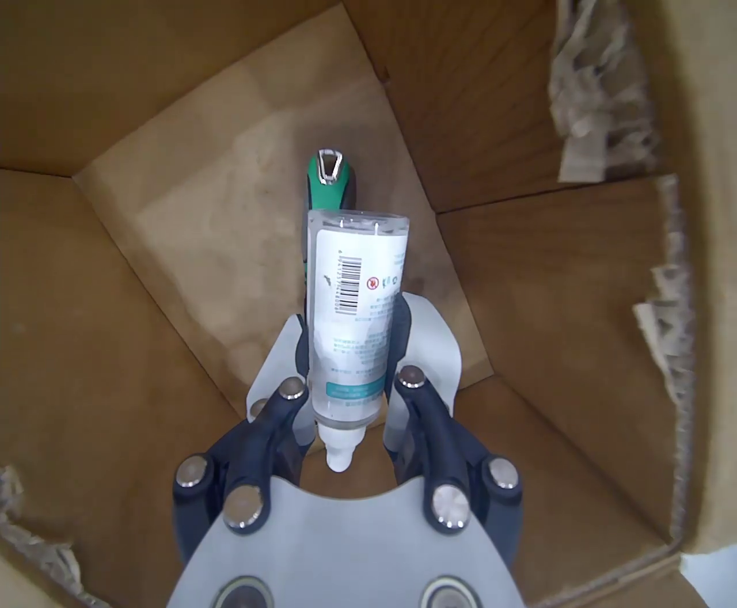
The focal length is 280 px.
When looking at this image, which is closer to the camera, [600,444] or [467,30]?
[467,30]

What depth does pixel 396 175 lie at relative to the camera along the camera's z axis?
0.197 metres

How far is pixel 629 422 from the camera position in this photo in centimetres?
9.6

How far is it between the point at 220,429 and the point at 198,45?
0.245m

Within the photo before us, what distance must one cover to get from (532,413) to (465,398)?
0.187ft

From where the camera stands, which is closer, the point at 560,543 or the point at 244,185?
the point at 560,543

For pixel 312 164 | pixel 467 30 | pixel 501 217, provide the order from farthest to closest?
pixel 312 164, pixel 501 217, pixel 467 30

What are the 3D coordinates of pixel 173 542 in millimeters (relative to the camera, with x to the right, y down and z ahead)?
(-97, 125, 138)

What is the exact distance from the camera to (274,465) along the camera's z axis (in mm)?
72

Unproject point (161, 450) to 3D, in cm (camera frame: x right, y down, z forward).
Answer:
(-11.5, 8.7, 15.9)

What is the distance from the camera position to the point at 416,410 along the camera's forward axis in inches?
3.07

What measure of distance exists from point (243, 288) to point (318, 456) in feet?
0.531

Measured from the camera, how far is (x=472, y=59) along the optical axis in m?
0.085

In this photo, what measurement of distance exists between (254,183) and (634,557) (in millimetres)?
284

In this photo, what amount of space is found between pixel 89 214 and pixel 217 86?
124mm

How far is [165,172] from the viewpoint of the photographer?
18.9cm

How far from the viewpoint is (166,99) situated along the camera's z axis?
163mm

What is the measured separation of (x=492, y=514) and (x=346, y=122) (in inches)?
8.50

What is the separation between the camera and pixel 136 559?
0.391 feet

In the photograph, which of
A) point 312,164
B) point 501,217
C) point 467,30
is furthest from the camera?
point 312,164

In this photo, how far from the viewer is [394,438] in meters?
0.085

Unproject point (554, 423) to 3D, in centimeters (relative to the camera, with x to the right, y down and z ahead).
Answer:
(11.9, 7.4, 16.5)

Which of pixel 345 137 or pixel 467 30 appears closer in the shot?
pixel 467 30
